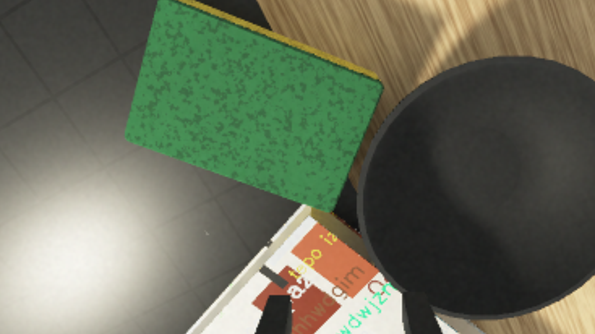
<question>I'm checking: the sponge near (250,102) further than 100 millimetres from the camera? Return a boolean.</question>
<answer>True</answer>
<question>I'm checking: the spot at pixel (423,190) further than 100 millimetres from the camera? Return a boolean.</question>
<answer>True</answer>
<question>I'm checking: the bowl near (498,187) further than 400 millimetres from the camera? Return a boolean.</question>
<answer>False</answer>
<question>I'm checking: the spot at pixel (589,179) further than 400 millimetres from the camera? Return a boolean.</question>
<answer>False</answer>
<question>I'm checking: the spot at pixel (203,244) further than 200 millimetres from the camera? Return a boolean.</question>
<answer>True</answer>
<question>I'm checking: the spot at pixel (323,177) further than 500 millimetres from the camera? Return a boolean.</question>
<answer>False</answer>
